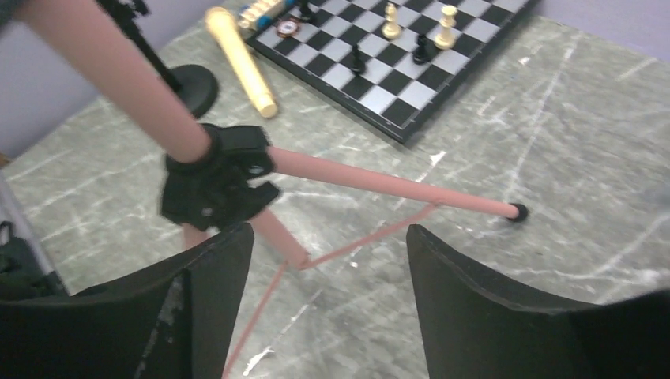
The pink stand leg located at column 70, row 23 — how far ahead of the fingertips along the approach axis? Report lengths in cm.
Around 1.6 centimetres to go.

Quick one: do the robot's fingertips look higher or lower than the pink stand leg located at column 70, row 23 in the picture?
In the picture, the robot's fingertips appear lower than the pink stand leg located at column 70, row 23.

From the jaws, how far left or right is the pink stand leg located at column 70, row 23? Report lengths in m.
I'd say 0.071 metres left.

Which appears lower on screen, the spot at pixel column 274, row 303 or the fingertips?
The spot at pixel column 274, row 303 is lower in the picture.

